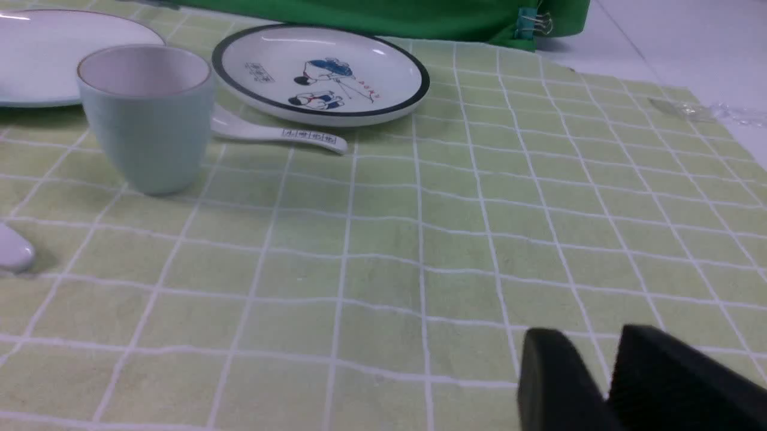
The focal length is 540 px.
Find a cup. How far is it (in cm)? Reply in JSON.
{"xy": [145, 82], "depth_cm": 34.5}
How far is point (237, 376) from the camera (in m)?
0.250
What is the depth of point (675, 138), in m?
0.501
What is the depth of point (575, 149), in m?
0.460
